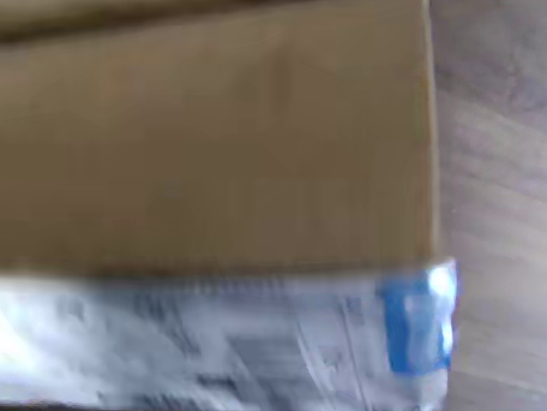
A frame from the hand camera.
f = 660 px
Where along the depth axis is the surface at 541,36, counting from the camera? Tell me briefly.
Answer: Approximately 10.8 centimeters.
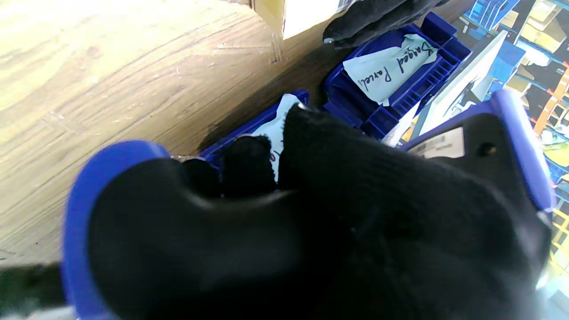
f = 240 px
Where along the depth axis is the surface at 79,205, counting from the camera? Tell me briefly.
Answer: Approximately 6.5 centimeters.
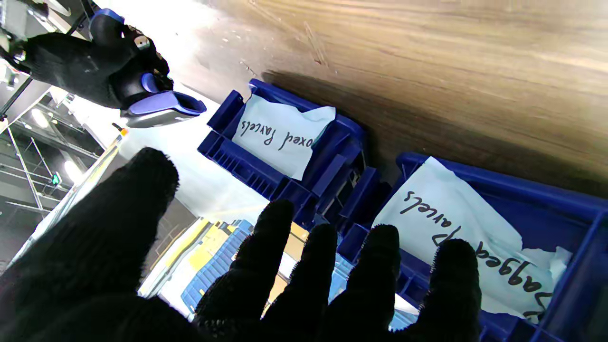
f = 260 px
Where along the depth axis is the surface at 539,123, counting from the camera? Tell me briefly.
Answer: Approximately 16.8 centimeters.
